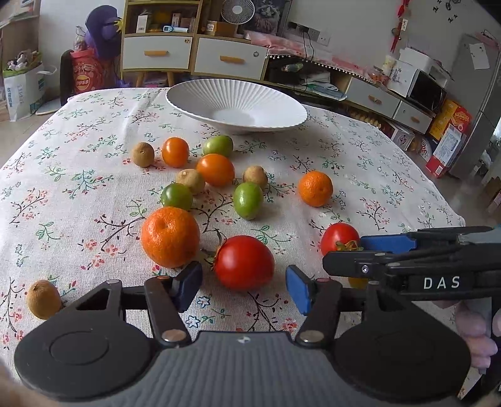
Find the true width of the red tomato @ (244,263).
(1) 11.7 centimetres
(2) 6.8 centimetres
(3) 3.9 centimetres
3
How far off is the red tomato @ (244,263) from whoever took this picture?
(1) 13.9 centimetres
(2) 19.7 centimetres
(3) 9.8 centimetres
(4) 27.9 centimetres
1
What is the distance between the camera and the white ribbed plate @ (234,106)?
(1) 17.0 centimetres
(2) 35.8 centimetres
2
